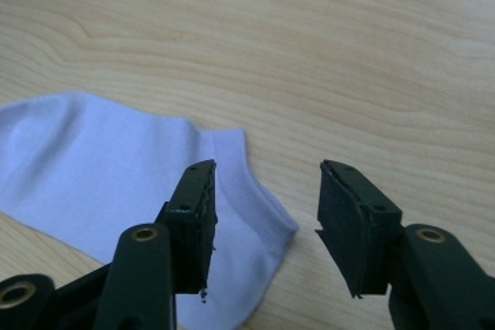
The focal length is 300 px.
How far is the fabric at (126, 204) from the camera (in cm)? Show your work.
True size ≈ 8.2 cm
Edge pixels: (94, 256), (180, 119)
Apparent size = sqrt((180 - 94)^2 + (256 - 119)^2) = 162 px
Distance from the camera = focal length * true size / apparent size = 300 * 8.2 / 162 = 15.2 cm
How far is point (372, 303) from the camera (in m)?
0.123
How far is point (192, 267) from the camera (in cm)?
7.5
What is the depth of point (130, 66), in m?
0.193
